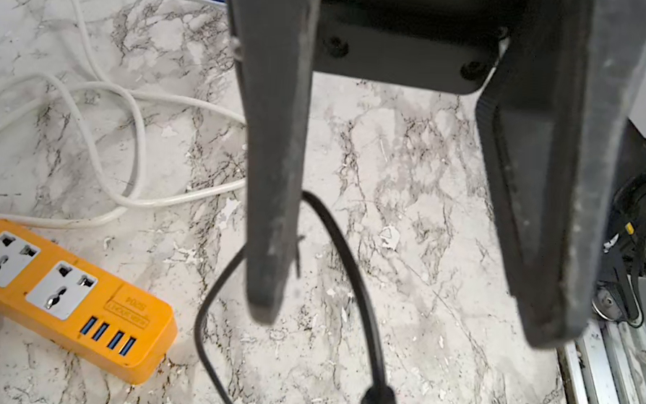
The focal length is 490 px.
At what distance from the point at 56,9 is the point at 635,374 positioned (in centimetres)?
70.1

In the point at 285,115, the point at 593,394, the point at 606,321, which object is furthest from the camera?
the point at 606,321

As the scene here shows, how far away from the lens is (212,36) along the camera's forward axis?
1.954 ft

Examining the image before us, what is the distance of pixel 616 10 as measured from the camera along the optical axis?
0.247 feet

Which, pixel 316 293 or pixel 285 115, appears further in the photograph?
pixel 316 293

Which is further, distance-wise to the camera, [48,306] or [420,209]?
[420,209]

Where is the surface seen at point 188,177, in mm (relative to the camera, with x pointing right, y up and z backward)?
(-125, 23, -477)

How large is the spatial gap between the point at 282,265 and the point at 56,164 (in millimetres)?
454

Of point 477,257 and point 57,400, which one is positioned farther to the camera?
point 477,257

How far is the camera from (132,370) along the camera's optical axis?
35.1 cm

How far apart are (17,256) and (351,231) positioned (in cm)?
26.4

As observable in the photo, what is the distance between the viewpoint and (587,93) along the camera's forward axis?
0.076 metres

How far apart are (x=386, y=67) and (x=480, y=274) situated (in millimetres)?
378

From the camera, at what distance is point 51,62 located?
1.753 ft

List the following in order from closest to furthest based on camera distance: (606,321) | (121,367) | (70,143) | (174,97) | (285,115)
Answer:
(285,115), (121,367), (606,321), (70,143), (174,97)

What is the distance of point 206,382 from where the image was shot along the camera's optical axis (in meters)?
0.378

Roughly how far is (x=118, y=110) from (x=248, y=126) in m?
0.481

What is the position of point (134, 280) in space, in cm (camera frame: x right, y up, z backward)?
(-15.1, -5.8, -41.5)

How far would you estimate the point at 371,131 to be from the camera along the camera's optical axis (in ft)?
1.783

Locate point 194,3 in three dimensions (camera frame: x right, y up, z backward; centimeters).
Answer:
(-16.3, 24.0, -62.6)

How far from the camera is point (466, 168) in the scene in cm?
53.1

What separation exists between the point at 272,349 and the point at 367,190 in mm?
177

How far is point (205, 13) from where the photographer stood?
61.7cm
